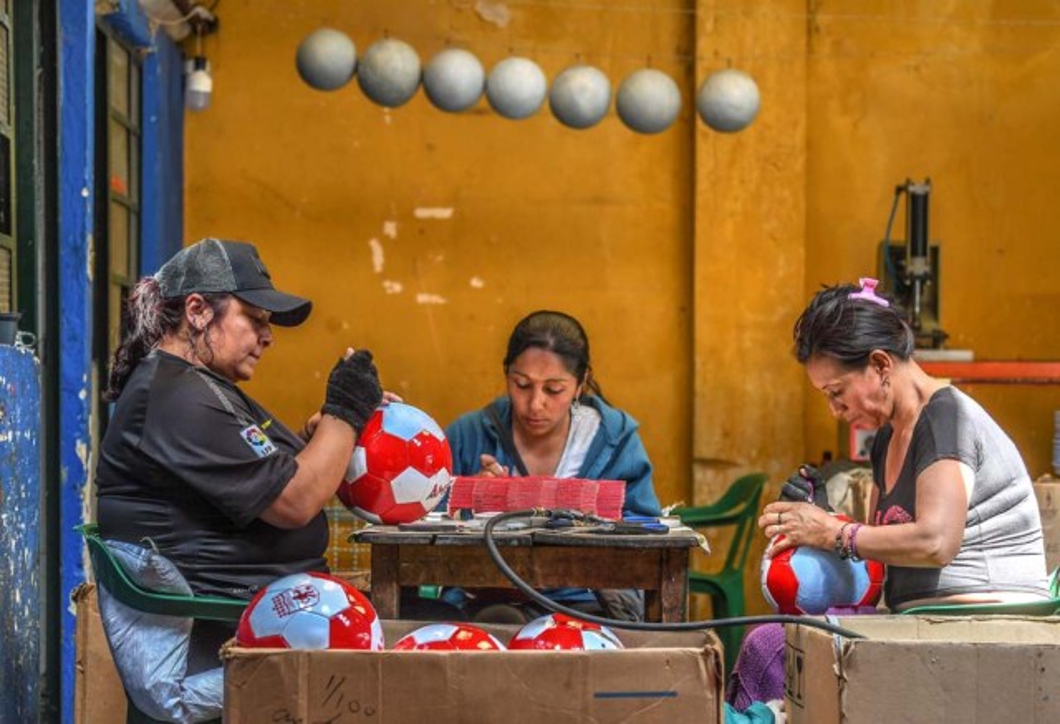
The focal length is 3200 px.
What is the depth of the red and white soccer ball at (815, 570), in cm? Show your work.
Opposite edges: (760, 567), (880, 599)
True size: about 28.5 cm
Size in the image = sqrt((880 - 760)^2 + (599 - 567)^2) = 124 px
Depth = focal length * true size / size in the image = 3200 * 28.5 / 124 = 735.5 cm
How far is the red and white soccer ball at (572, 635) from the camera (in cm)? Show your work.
Opposite edges: (506, 645), (623, 645)
True size: about 22.1 cm
Size in the image = 623 - 506 = 117 px
Depth = focal length * true size / size in the image = 3200 * 22.1 / 117 = 604.4 cm
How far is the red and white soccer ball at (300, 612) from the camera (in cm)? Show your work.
Opposite edges: (236, 629), (383, 630)
True size: about 26.6 cm
Size in the image = sqrt((383 - 236)^2 + (630 - 629)^2) = 147 px
Depth = focal length * true size / size in the image = 3200 * 26.6 / 147 = 579.0 cm
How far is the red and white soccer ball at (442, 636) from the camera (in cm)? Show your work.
Opposite edges: (393, 645), (504, 645)
True size: about 20.7 cm
Size in the image = 504 - 393 = 111 px
Depth = focal length * true size / size in the image = 3200 * 20.7 / 111 = 596.8 cm
